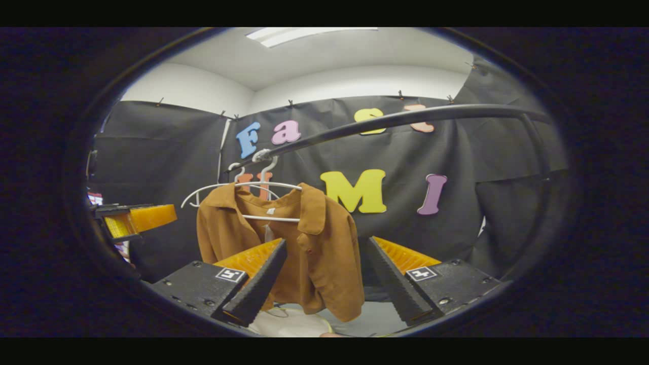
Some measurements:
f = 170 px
The depth of the spot at (335, 229) is 0.300 m.
The distance separating the spot at (335, 229) and the spot at (298, 240) is roughly 0.074 m.
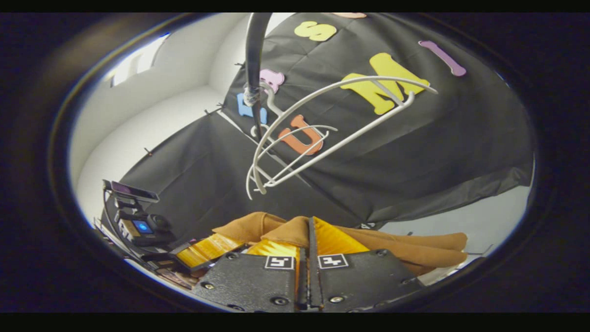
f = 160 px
The depth of the spot at (353, 102) is 0.594 m.
The distance separating the spot at (341, 239) and the spot at (173, 183) is roughly 1.671 m.
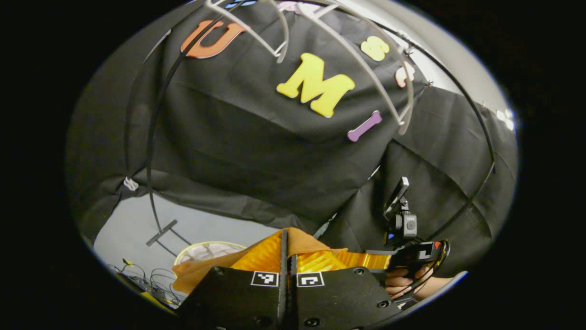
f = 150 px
The depth of the spot at (164, 181) is 0.650 m.
The distance separating the spot at (362, 171) and the spot at (164, 181) is roughly 1.207 m.
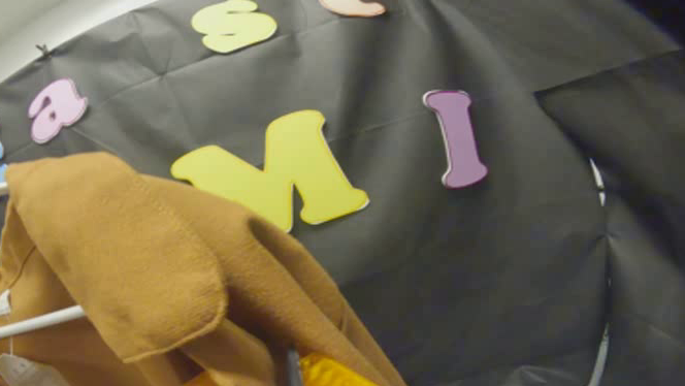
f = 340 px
The depth of the spot at (225, 131) is 0.623 m.
The distance separating the spot at (9, 244) and the spot at (271, 143) is roughly 0.551 m.
